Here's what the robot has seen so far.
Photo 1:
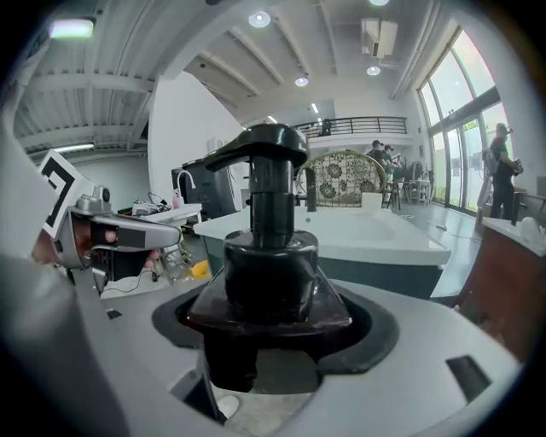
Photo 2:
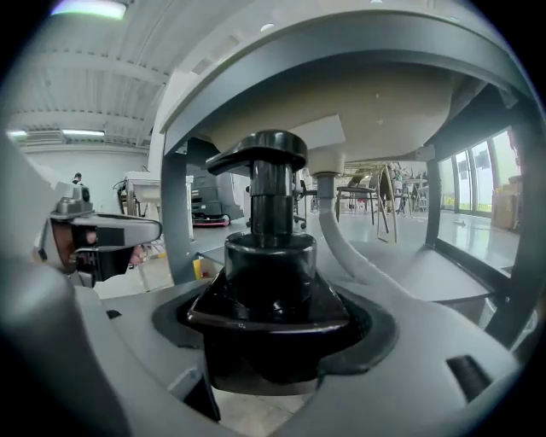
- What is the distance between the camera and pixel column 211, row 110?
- roughly 0.136 metres
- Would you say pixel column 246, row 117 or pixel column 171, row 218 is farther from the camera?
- pixel column 171, row 218
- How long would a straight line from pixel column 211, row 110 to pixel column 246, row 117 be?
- roughly 0.053 metres
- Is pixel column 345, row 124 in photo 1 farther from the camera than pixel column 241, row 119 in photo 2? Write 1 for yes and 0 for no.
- 1
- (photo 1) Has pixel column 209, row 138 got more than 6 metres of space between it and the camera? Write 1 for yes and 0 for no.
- 0
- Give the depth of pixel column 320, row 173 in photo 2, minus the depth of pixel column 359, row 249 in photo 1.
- 0.044 metres
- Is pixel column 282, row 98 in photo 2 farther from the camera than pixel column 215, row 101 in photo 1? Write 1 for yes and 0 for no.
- 0
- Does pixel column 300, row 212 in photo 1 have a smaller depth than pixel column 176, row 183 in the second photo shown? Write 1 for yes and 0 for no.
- 0
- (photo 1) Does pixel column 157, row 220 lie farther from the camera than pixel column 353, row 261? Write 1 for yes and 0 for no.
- 1
